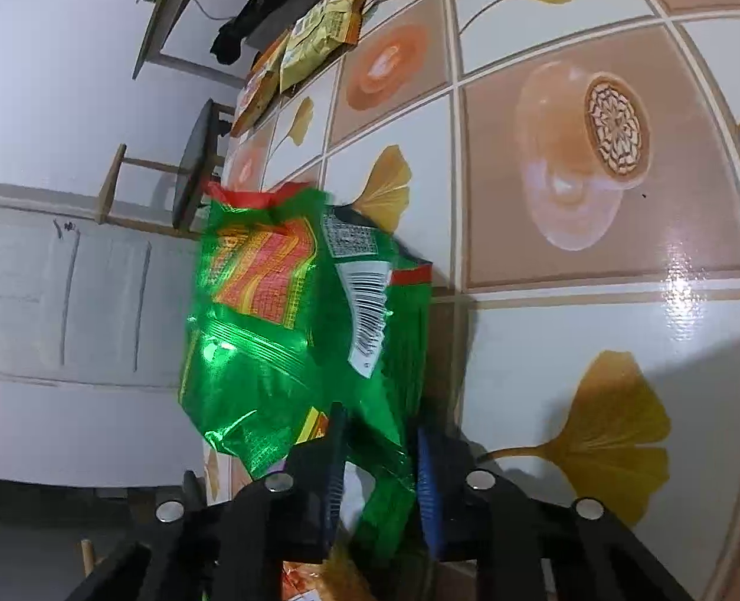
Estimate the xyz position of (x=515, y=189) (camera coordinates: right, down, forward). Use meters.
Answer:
(0.043, -0.034, 0.099)

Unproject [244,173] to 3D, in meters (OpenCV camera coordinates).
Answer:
(-0.114, -0.117, 0.303)

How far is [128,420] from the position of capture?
146.3 centimetres

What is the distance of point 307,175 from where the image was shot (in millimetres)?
203

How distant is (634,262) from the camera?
70mm

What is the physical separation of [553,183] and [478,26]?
0.090m

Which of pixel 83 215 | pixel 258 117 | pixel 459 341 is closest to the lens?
pixel 459 341

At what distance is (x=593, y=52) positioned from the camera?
80mm

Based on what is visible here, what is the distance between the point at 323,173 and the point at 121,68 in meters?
1.822

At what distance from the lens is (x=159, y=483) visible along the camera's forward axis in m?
1.520

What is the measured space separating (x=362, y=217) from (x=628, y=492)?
0.135 m

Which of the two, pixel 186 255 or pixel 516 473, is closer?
pixel 516 473

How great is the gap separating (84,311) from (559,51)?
190.1 centimetres

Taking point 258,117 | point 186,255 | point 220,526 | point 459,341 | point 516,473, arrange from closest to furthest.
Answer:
point 220,526, point 516,473, point 459,341, point 258,117, point 186,255

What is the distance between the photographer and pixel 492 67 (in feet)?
0.363

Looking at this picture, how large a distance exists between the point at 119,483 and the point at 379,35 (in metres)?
2.088

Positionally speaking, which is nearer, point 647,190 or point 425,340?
point 647,190

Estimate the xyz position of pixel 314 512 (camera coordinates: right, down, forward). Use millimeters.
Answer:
(-12, 44, 66)

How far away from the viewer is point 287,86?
25.5 cm

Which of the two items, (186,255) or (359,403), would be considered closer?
(359,403)

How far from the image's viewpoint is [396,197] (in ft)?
0.456

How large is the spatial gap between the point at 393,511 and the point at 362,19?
10.99 inches

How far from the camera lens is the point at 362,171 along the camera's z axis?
16.1 centimetres
